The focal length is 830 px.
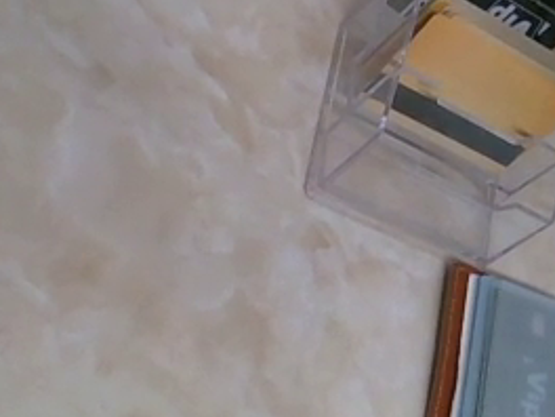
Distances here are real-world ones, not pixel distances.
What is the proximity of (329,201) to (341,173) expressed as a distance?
0.053ft

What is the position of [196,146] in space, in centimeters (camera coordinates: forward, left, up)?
(35.7, 3.5, 2.7)

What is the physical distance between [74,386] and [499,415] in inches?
7.91

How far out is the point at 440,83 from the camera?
0.380 m

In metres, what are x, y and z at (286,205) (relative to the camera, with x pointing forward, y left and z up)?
(0.375, -0.003, 0.002)

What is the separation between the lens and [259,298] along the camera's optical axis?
358 millimetres

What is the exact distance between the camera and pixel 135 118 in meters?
0.343

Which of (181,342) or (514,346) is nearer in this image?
(181,342)

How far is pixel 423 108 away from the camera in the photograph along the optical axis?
38.8 centimetres

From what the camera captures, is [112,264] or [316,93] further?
[316,93]

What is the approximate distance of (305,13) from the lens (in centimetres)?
40.5

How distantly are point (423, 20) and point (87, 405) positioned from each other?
0.211 metres

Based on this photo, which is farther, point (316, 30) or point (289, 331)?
point (316, 30)

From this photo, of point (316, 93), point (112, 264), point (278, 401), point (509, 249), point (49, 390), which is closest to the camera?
point (49, 390)

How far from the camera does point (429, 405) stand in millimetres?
391

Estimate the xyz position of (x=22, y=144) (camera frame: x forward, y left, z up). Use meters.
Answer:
(0.314, 0.100, 0.025)

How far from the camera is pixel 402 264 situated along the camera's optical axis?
1.322 feet

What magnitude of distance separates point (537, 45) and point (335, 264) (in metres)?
0.132

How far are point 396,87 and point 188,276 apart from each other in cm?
12.1

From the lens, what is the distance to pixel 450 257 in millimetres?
419

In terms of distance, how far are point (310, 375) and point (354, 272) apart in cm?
5.3

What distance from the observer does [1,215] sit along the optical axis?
11.99 inches

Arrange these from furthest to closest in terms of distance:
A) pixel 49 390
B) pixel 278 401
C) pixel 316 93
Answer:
pixel 316 93 → pixel 278 401 → pixel 49 390
